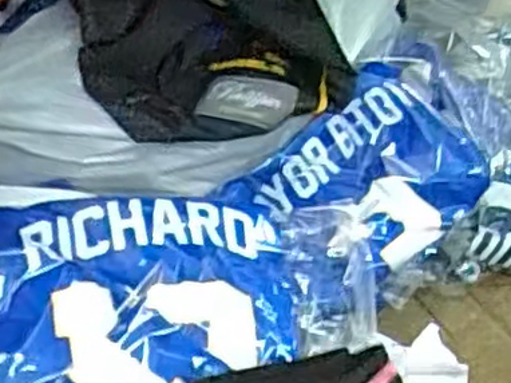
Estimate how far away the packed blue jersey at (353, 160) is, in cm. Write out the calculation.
Edges: (243, 205), (424, 48)
Physical size ≈ 23.6 cm
Size in the image = √((424 - 243)² + (205 - 48)²) = 240 px
Focal length ≈ 880 px
Distance from the camera = focal length · physical size / size in the image = 880 · 23.6 / 240 = 86.5 cm
